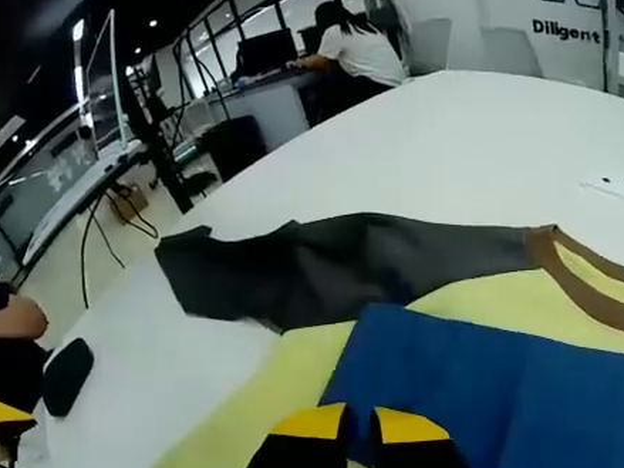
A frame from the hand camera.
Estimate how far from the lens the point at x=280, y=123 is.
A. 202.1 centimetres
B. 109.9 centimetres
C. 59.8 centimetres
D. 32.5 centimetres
A
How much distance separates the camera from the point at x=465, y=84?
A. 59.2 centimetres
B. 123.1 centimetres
A
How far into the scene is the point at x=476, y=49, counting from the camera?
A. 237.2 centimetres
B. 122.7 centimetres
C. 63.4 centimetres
B
